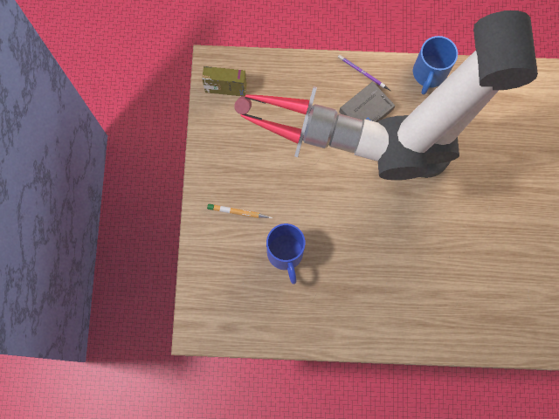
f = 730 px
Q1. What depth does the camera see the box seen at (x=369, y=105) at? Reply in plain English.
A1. The box seen at (x=369, y=105) has a depth from the camera of 4.9 feet.

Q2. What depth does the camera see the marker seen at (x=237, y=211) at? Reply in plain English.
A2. The marker seen at (x=237, y=211) has a depth from the camera of 4.8 feet.

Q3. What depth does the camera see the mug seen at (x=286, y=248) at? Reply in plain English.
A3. The mug seen at (x=286, y=248) has a depth from the camera of 4.7 feet.

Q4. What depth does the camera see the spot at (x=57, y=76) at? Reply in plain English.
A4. The spot at (x=57, y=76) has a depth from the camera of 5.5 feet.

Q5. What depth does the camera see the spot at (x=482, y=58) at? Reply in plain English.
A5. The spot at (x=482, y=58) has a depth from the camera of 3.3 feet.

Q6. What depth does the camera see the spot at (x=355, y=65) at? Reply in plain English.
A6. The spot at (x=355, y=65) has a depth from the camera of 5.0 feet.

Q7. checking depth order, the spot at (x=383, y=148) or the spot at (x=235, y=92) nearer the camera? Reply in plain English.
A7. Of the two, the spot at (x=383, y=148) and the spot at (x=235, y=92), the one nearest the camera is the spot at (x=383, y=148).

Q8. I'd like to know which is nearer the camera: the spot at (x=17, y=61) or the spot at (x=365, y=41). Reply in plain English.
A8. Between the spot at (x=17, y=61) and the spot at (x=365, y=41), the one that comes first in depth is the spot at (x=17, y=61).

